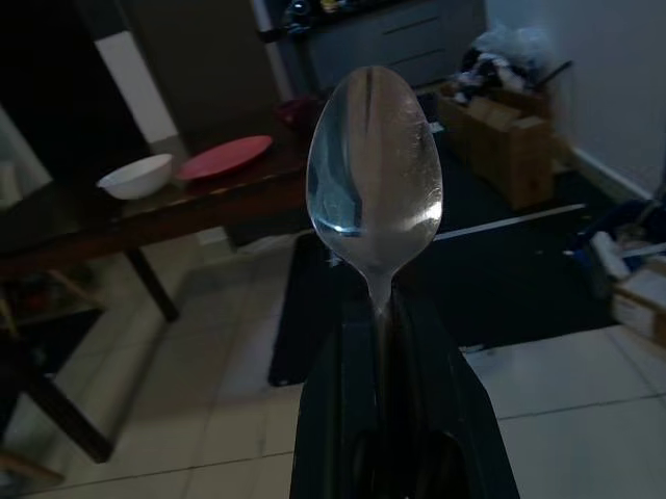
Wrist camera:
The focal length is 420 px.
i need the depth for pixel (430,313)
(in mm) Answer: 88mm
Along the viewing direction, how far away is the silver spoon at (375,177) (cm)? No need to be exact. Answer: 12cm
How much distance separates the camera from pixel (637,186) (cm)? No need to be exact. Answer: 133cm
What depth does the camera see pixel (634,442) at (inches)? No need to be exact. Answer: 32in
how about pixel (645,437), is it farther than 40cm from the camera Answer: yep
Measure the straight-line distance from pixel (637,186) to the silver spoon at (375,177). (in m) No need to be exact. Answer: 1.55m
